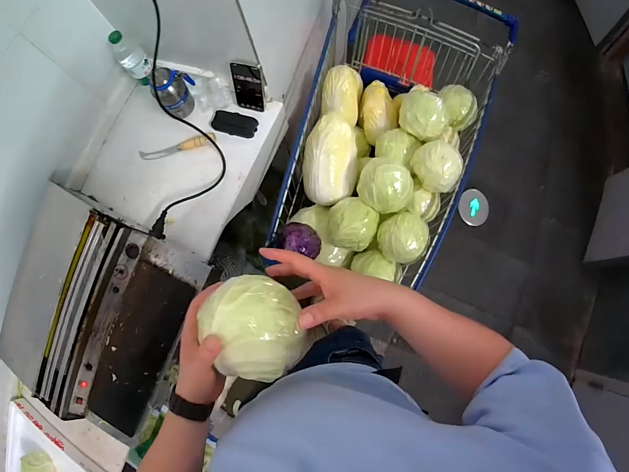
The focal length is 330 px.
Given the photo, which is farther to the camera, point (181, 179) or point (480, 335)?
point (181, 179)

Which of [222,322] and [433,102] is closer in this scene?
[222,322]

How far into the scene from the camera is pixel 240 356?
1.087 feet

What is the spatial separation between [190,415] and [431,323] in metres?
0.309

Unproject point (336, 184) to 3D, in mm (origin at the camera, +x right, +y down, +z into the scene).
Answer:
(53, -123, 779)

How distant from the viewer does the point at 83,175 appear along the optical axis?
0.710 metres

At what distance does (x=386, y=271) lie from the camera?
749 mm

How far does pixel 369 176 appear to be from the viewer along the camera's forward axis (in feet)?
2.272

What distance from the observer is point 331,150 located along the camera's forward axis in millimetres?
756

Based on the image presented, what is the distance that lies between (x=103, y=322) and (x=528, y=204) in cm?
175.0

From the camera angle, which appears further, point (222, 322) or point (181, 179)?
point (181, 179)

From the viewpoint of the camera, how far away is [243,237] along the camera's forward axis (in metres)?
1.183

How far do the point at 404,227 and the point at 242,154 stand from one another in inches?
15.47

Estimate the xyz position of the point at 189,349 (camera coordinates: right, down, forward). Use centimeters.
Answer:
(-14.9, 14.0, 36.3)

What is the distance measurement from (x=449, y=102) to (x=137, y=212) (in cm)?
80.8

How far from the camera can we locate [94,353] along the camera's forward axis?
21.75 inches

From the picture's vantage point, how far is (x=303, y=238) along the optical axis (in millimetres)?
720

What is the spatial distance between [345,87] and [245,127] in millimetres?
270

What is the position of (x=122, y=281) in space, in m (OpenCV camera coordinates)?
(-0.378, 0.094, 0.571)

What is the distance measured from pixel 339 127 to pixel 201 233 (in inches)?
15.79

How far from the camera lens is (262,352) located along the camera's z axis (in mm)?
332
